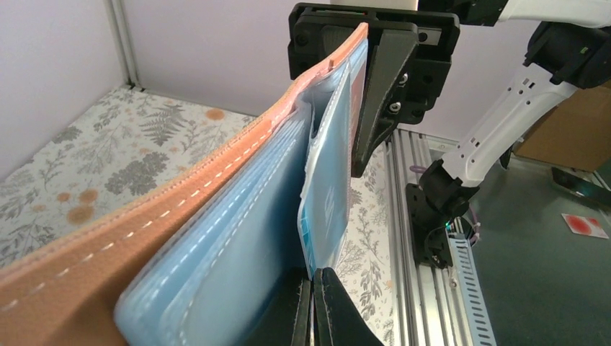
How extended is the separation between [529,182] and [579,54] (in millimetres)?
508

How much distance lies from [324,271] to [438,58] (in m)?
0.17

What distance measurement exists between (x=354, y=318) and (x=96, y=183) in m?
0.65

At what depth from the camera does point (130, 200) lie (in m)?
0.56

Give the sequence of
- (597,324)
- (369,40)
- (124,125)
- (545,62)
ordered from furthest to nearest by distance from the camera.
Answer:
(124,125) > (597,324) > (545,62) > (369,40)

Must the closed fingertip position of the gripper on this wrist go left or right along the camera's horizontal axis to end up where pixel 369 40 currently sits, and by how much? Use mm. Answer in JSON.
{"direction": "right", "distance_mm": 34}

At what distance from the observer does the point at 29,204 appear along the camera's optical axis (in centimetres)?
52.1

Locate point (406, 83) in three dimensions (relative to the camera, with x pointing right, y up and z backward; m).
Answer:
(0.062, 0.055, -0.195)

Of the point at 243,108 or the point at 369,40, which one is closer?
the point at 369,40

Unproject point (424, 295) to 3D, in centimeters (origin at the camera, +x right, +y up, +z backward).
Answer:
(19.9, -20.9, -52.7)

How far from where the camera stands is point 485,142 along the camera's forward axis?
1.564ft

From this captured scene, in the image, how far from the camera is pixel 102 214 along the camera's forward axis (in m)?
0.53

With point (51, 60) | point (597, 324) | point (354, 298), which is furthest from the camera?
point (51, 60)

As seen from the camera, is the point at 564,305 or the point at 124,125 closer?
the point at 564,305

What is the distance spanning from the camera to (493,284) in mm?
560

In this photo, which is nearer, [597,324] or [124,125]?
[597,324]

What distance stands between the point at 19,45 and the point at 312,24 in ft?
2.03

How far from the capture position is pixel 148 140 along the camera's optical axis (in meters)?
0.67

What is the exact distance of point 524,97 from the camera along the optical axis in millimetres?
429

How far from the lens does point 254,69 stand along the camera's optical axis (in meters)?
0.80

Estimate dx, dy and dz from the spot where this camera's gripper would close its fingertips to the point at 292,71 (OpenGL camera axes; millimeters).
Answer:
(-12, 104, -121)

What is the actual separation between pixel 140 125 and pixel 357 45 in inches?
27.91

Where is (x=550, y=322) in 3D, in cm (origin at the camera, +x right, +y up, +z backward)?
(41.6, -25.6, -52.6)

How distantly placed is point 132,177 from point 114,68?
356mm

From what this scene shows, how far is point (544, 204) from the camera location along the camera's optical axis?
2.420 ft

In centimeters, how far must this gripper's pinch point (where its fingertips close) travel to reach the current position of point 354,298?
44.9

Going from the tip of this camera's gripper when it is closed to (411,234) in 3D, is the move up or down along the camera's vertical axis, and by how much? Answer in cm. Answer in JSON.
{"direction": "down", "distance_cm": 8.9}
